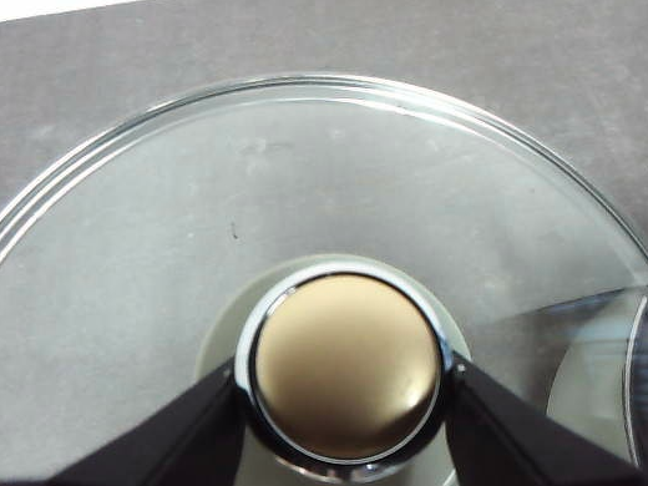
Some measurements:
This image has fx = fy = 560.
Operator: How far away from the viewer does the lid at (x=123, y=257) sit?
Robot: Maybe 45.0 centimeters.
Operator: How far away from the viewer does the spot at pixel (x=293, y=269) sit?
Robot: Maybe 12.6 centimeters.
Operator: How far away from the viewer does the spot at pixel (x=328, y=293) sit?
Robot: Maybe 11.2 centimeters.
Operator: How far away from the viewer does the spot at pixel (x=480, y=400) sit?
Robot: Maybe 10.1 centimeters.
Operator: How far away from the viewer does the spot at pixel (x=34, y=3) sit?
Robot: Maybe 59.0 centimeters.
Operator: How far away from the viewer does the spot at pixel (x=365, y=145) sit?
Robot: Maybe 47.9 centimeters.
